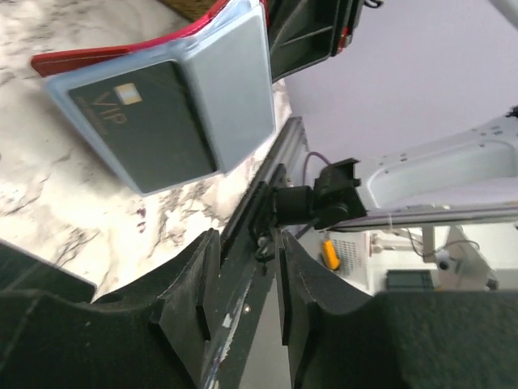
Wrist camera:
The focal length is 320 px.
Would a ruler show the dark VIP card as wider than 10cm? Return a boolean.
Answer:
False
